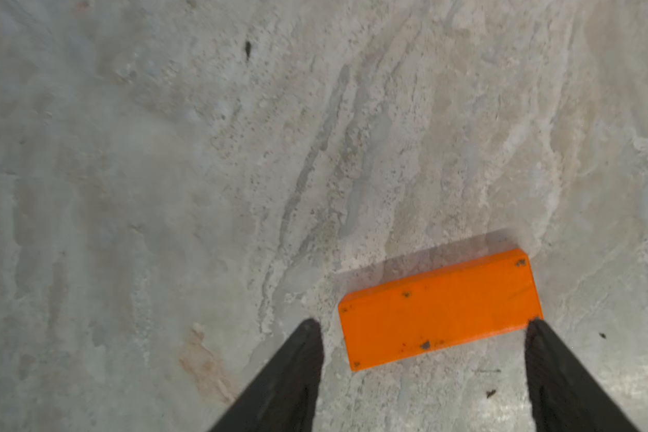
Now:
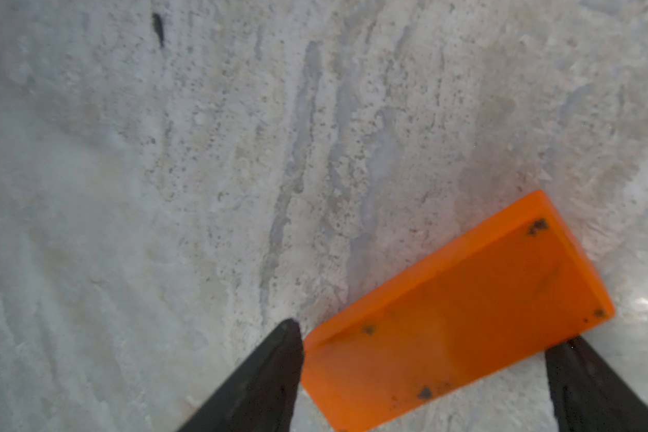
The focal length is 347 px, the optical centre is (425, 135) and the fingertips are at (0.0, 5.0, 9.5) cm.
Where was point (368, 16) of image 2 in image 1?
[379, 55]
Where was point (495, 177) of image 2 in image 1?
[441, 139]
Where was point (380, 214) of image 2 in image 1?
[374, 162]
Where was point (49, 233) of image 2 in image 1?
[103, 187]
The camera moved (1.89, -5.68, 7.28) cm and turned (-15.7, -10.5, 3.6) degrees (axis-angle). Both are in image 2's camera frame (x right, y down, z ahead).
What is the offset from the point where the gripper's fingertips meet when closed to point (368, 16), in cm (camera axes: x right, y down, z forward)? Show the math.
Match in image 1: (379, 55)
Lens distortion: small
Without the rotation = (379, 55) rotated by (15.7, 10.5, -3.6) degrees = (433, -52)
Parallax in y = -52 − 16 = -68 px
Pixels from centre = -52 − 135 = -187 px
Depth = (focal length × move down − pixels from centre × move ahead) / parallax = (347 × (-5.68) − (-187) × 7.28) / (-68) = (-1970.96 − (-1361.36)) / (-68) = -609.6 / (-68) = 9.0 cm
Right of the camera ≈ -1.5 cm
Down from the camera ≈ -2.9 cm
From the fingertips = (right, down, depth) − fingertips = (-1.5, -2.9, 9.0) − (0.0, 5.0, 9.5) = (-1.5, -7.9, -0.5) cm
Between the fingers? no
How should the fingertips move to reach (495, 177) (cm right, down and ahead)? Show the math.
Match in image 1: (441, 139)
Lens distortion: small
Without the rotation = (441, 139) rotated by (15.7, 10.5, -3.6) degrees = (505, 37)
Parallax in y = 37 − 177 = -140 px
Pixels from centre = 37 − 135 = -98 px
Depth = (focal length × move down − pixels from centre × move ahead) / parallax = (347 × (-5.68) − (-98) × 7.28) / (-140) = (-1970.96 − (-713.44)) / (-140) = -1257.52 / (-140) = 9.0 cm
Right of the camera = (x − centre x) × depth / focal length = (495 − 425) × 9.0 / 347 = 1.8 cm
Down from the camera = (y − centre y) × depth / focal length = (177 − 135) × 9.0 / 347 = 1.1 cm
From the fingertips = (right, down, depth) − fingertips = (1.8, 1.1, 9.0) − (0.0, 5.0, 9.5) = (1.8, -3.9, -0.5) cm
Between the fingers? no
